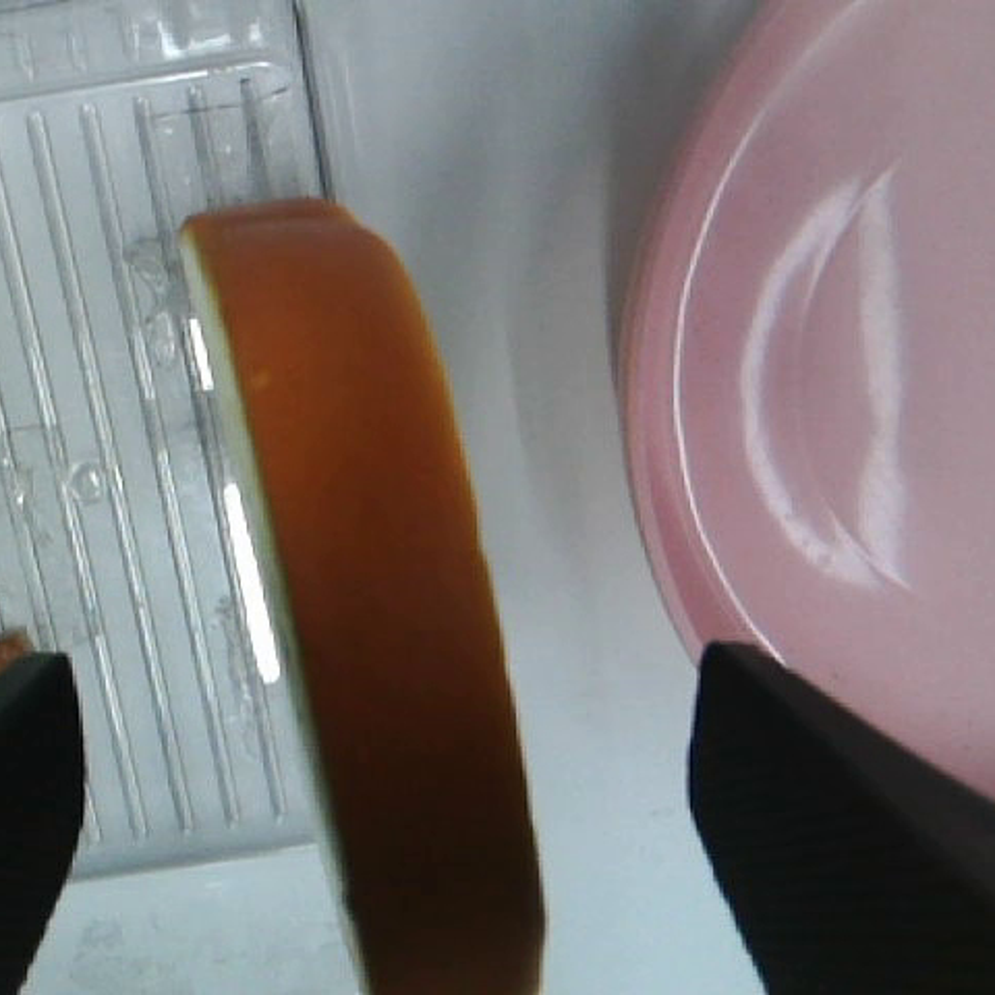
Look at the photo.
The depth of the plate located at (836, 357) is 8.5 inches.
The depth of the bread located at (316, 330) is 3.6 inches.
For the jaws to point directly at the plate, the camera frame direction is up.
The arm's lateral step to align the jaws with the plate is 3.8 inches to the right.
Relative to where the gripper currently aims, the bread located at (316, 330) lies 0.2 inches to the left and 2.0 inches up.
